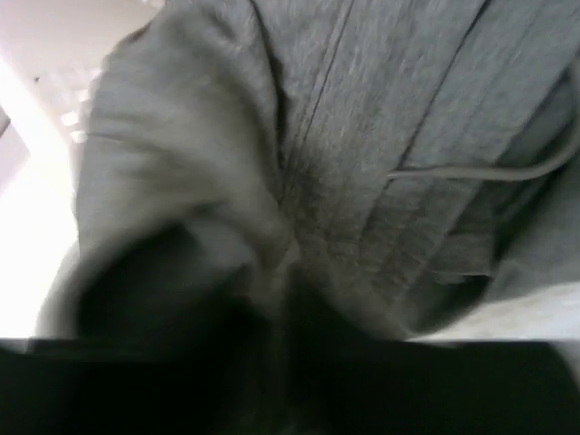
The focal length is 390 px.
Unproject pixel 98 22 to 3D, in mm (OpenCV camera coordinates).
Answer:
(-125, -127, 252)

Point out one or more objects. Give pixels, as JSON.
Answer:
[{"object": "shorts", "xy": [367, 129]}, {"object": "pale drawstring", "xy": [527, 169]}]

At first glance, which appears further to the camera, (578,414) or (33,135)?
(33,135)

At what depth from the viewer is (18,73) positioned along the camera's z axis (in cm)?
18.4

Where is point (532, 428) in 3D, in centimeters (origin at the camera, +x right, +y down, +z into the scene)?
(1.8, 1.6, 2.9)

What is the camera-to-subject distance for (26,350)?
0.107 ft

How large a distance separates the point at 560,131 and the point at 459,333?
11.3 cm

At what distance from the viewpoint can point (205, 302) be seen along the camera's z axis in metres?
0.101

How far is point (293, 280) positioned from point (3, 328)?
0.520 metres

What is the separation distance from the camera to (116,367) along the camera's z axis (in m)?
0.036

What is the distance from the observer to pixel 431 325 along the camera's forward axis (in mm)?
214

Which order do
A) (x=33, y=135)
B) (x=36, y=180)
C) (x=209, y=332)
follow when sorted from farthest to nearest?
(x=36, y=180) → (x=33, y=135) → (x=209, y=332)

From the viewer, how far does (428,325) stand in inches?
8.46

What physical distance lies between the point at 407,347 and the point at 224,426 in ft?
0.182

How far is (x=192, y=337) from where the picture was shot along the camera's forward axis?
7.7 centimetres

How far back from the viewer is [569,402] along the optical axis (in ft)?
0.098

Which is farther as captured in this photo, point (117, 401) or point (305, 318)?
point (305, 318)

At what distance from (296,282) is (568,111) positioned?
0.141m
